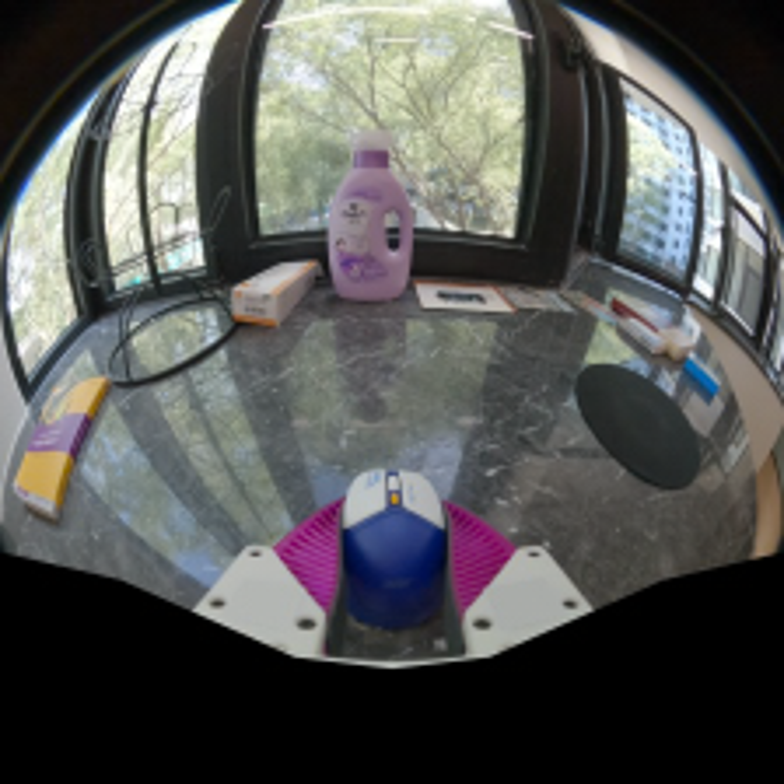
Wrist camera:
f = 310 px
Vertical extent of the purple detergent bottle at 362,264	26 centimeters
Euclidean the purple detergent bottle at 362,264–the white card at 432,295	13 centimeters
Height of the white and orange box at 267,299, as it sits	6 centimeters
